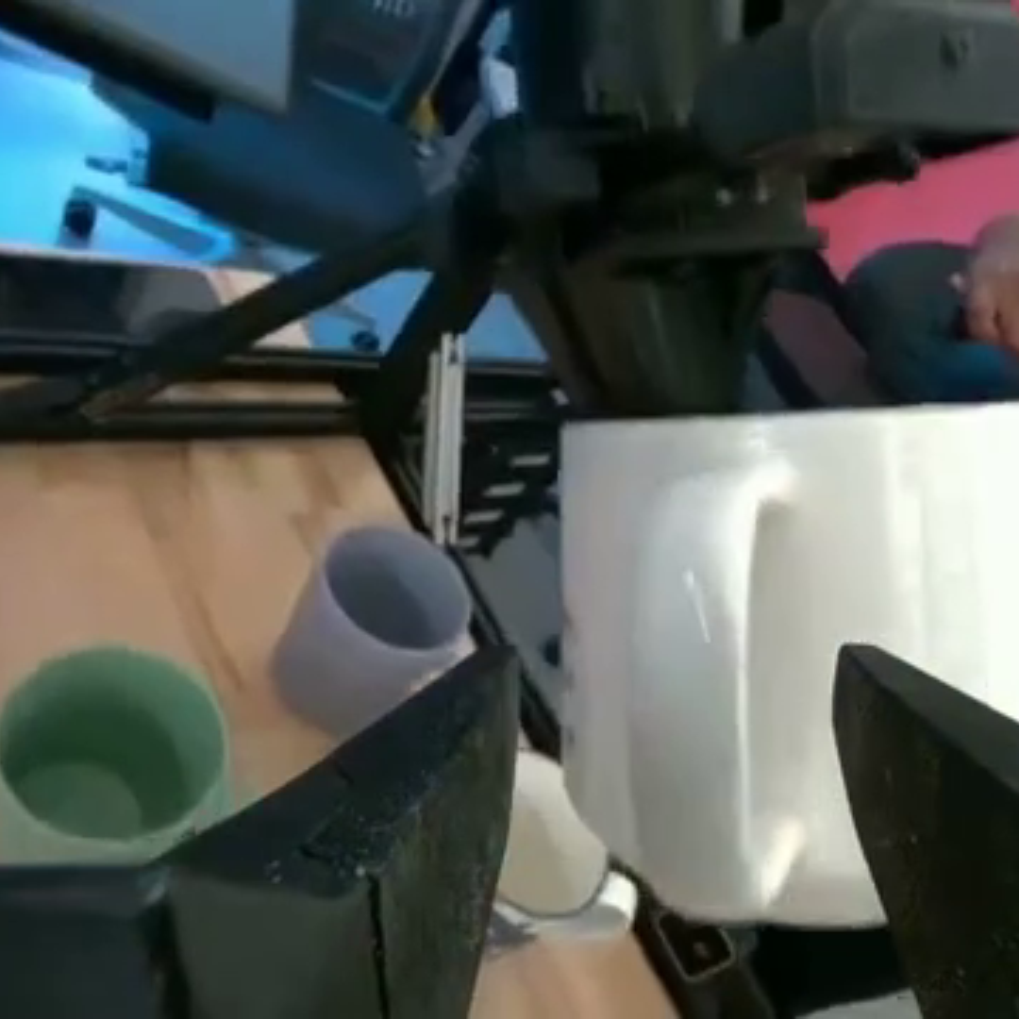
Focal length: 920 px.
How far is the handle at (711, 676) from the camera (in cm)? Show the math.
Real size ≈ 6.8 cm
Endpoints: (708, 474), (715, 913)
Size in the image = √((715 − 708)² + (913 − 474)²) = 439 px
Depth = focal length × real size ÷ size in the image = 920 × 6.8 ÷ 439 = 14.3 cm
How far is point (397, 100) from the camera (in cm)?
209.9
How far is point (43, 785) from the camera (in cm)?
42.4
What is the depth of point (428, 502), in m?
0.693
